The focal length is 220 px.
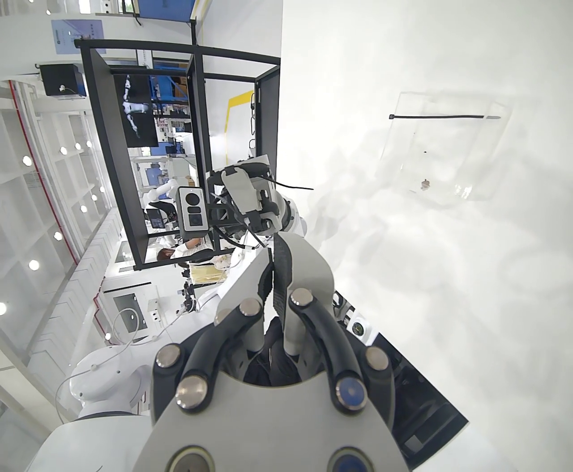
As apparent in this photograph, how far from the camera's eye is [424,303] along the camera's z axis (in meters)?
0.28

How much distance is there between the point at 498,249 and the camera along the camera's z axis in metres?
0.20

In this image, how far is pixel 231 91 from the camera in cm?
268.1

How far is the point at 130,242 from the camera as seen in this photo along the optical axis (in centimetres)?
85.6

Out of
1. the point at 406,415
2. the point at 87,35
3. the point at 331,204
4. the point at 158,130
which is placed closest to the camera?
the point at 331,204

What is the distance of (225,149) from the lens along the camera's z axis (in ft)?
11.28

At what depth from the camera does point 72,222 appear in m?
4.04

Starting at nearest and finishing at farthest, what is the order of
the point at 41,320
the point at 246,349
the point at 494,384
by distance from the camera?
the point at 246,349, the point at 494,384, the point at 41,320

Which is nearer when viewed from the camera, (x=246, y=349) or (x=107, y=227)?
(x=246, y=349)

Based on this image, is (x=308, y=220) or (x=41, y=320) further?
(x=41, y=320)

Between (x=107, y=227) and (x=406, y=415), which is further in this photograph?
(x=107, y=227)

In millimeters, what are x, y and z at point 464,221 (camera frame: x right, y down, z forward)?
(199, -18, 221)

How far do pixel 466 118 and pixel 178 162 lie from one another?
4.42 m

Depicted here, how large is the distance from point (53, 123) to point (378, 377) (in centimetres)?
603.5

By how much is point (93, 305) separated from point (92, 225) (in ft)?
5.73

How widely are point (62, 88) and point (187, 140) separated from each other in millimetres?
1960

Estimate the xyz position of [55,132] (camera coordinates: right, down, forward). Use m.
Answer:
(-4.238, -2.035, 3.767)

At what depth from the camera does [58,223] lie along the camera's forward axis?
388.8 centimetres

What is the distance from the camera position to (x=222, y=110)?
313.7cm

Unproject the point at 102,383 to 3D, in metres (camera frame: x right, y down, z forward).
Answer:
(-0.326, 0.268, 0.385)

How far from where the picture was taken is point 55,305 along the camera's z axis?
3.39 m

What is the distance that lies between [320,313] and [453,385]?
316 millimetres

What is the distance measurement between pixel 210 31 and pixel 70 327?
16.814 ft
